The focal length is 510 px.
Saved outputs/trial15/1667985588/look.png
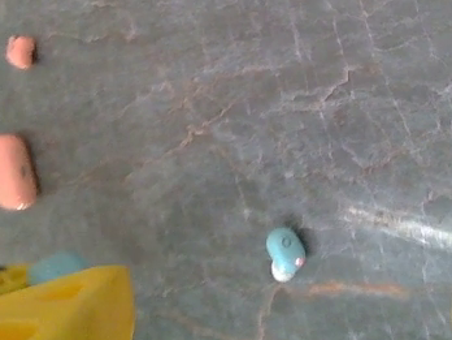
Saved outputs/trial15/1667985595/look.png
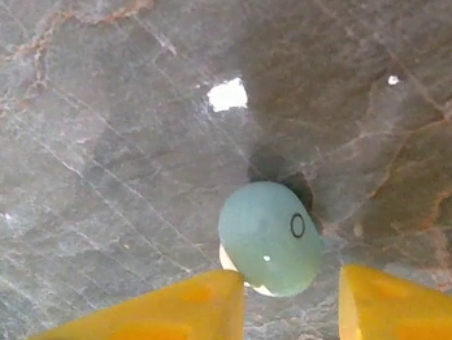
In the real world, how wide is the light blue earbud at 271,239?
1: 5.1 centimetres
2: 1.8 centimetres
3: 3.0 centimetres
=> 2
